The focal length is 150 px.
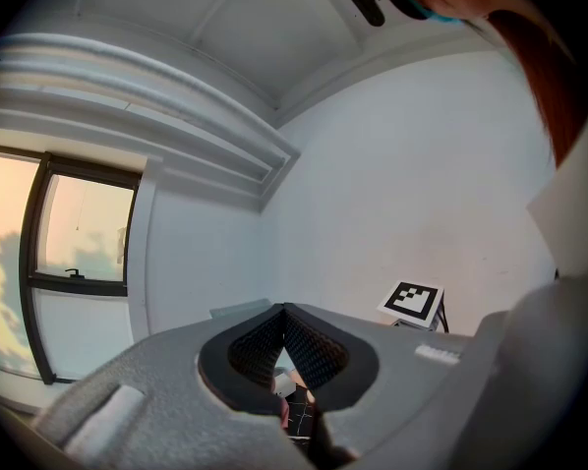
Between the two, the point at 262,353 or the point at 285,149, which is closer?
the point at 262,353

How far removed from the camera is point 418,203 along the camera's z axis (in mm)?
667

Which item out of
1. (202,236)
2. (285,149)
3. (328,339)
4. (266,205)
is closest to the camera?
(328,339)

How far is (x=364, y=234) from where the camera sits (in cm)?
84.5

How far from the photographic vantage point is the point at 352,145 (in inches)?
36.91

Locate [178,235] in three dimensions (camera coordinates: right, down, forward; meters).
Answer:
(-0.807, 0.007, 0.876)

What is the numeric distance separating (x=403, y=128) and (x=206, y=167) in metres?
1.505

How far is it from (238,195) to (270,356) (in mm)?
1406

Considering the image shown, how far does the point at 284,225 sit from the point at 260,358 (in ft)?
3.915

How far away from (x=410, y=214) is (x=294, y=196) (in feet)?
2.806

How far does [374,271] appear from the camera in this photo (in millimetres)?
783

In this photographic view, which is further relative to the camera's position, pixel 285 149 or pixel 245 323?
pixel 285 149

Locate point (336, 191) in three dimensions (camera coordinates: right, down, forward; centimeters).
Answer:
(29.8, -30.2, 98.7)

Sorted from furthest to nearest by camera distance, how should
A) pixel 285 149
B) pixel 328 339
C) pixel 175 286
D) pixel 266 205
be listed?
pixel 266 205, pixel 285 149, pixel 175 286, pixel 328 339

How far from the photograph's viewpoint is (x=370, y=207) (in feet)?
2.742

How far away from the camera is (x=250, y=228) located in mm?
1372

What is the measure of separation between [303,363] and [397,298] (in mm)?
140

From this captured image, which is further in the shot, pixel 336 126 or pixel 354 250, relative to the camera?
pixel 336 126

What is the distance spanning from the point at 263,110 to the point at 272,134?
3.652ft

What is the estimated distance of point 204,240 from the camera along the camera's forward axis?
102.0 cm

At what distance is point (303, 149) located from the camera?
123.1cm

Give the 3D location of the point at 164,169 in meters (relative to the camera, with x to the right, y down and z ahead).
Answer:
(-0.934, -0.475, 0.807)

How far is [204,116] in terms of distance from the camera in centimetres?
72.0
